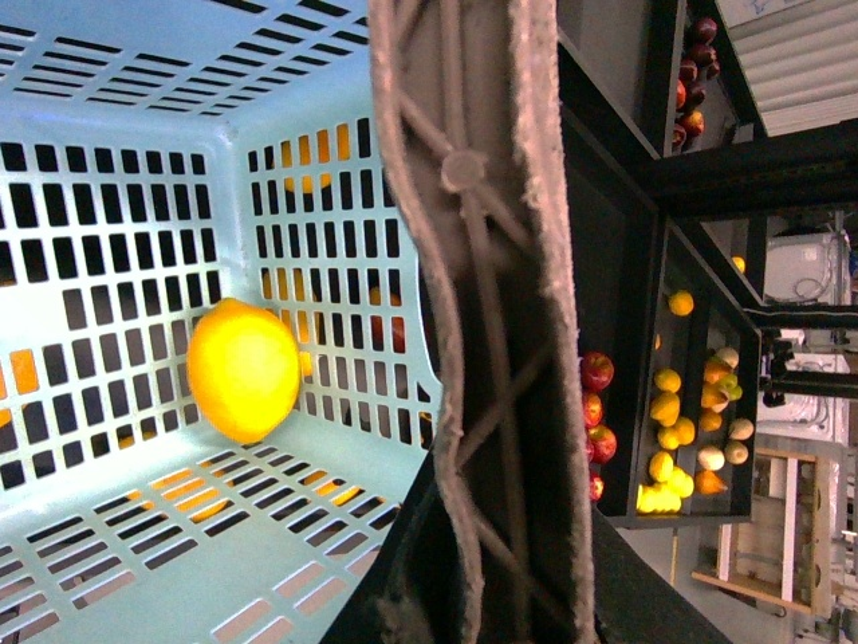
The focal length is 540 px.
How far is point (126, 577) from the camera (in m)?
0.236
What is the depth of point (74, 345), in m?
0.278
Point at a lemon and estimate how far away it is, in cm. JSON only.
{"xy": [243, 372], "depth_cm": 30.1}
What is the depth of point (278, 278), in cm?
33.0
